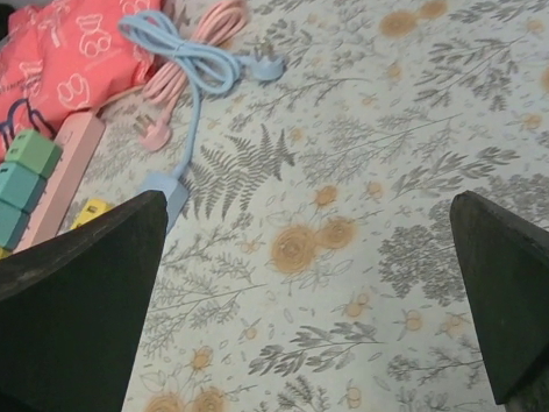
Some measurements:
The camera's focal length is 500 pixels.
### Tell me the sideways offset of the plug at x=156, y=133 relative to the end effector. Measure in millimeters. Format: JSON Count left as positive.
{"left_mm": 171}

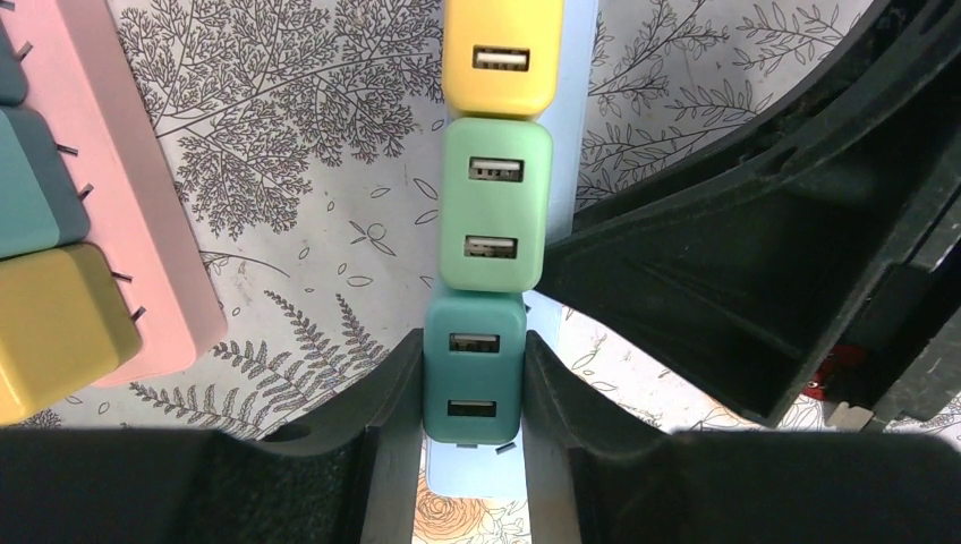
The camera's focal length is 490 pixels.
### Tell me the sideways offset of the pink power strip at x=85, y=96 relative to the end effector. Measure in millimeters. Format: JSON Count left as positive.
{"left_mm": 119}

